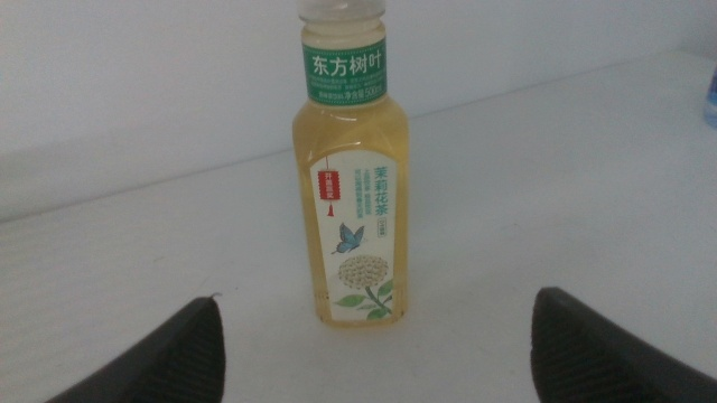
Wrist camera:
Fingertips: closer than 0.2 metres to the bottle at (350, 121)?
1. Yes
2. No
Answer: 1
